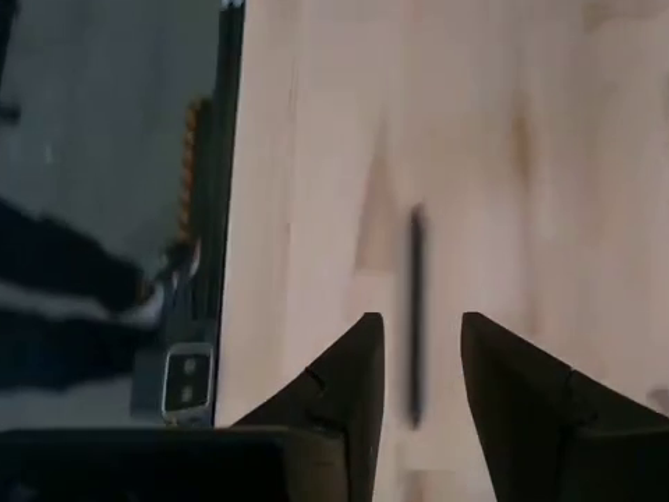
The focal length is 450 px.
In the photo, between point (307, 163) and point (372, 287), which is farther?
point (307, 163)

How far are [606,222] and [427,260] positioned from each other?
120 mm

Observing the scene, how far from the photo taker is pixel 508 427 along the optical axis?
0.073 metres

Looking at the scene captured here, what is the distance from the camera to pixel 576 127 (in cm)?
29.2

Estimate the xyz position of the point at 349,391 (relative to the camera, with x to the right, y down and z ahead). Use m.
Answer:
(0.002, 0.021, 0.066)

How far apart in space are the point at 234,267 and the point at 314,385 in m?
0.297

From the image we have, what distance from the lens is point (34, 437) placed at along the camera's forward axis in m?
0.037

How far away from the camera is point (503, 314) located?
284 mm

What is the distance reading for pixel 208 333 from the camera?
0.346 m

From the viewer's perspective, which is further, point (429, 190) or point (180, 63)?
point (180, 63)

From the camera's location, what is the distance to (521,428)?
0.068 m

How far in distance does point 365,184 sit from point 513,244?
115mm

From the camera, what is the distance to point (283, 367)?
1.073 ft

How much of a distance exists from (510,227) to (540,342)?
7.7 cm

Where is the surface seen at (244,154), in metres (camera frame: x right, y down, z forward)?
(-0.071, -0.078, 0.375)

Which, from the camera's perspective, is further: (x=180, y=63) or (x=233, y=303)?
(x=180, y=63)

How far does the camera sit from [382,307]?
312 millimetres

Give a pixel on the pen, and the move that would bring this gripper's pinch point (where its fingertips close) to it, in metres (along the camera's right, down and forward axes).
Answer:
[417,301], offset (0.034, 0.016, 0.197)
